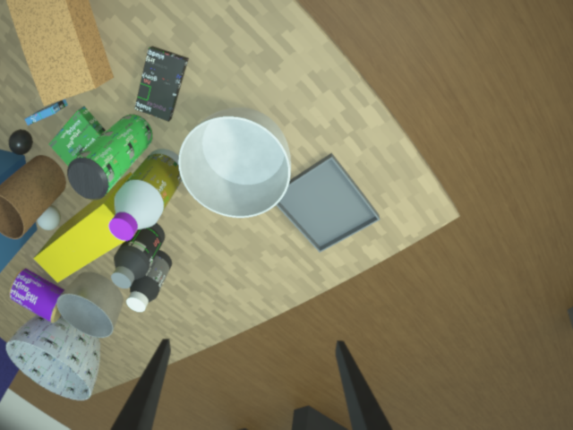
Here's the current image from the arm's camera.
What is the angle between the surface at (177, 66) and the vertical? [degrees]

around 89 deg

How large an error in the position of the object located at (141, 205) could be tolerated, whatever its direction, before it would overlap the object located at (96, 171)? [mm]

around 9 millimeters

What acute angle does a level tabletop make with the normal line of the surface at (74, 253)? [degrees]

around 90 deg

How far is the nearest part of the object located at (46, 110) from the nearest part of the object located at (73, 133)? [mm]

around 18 millimeters

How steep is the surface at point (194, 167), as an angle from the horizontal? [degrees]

around 80 deg

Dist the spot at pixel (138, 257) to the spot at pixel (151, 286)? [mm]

around 61 millimeters

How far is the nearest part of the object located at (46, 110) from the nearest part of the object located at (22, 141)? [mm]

around 29 millimeters

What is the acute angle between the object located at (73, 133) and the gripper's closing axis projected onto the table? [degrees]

around 39 deg

